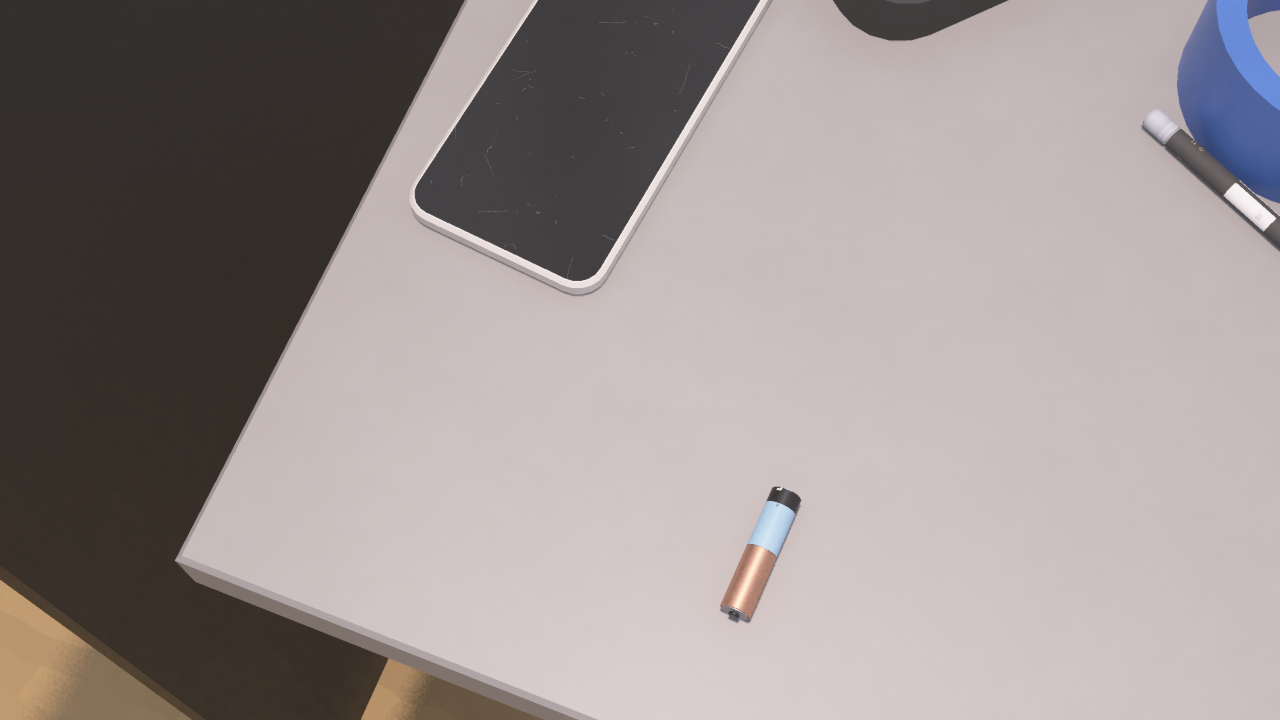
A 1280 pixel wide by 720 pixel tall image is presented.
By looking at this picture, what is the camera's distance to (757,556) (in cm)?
53.4

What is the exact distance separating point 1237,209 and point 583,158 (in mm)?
233

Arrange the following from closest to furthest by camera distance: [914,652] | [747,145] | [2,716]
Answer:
[914,652], [747,145], [2,716]

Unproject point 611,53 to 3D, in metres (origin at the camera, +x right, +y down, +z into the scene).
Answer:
(-0.010, -0.113, 0.612)

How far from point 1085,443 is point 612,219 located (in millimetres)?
179

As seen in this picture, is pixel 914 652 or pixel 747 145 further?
pixel 747 145

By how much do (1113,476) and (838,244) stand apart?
0.405 ft

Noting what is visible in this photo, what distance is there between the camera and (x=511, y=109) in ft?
1.981

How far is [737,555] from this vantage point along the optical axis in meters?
0.545

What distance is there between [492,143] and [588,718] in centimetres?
20.8

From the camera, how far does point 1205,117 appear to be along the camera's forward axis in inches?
23.25

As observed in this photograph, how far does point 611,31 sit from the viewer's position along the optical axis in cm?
61.6

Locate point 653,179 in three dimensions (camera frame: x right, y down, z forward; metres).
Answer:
(0.005, -0.064, 0.592)

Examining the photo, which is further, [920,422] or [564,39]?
[564,39]

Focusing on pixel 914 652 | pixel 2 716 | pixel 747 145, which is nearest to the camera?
pixel 914 652

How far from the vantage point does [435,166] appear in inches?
23.42

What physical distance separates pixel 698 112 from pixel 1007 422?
0.157 meters

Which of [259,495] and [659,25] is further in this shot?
[659,25]

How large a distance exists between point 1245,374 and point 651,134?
22.2cm

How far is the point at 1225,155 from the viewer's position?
59.1 cm

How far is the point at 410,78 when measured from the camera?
91.8 centimetres

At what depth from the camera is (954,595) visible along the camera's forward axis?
539mm

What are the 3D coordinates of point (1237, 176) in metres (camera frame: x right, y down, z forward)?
(0.213, -0.066, 0.593)
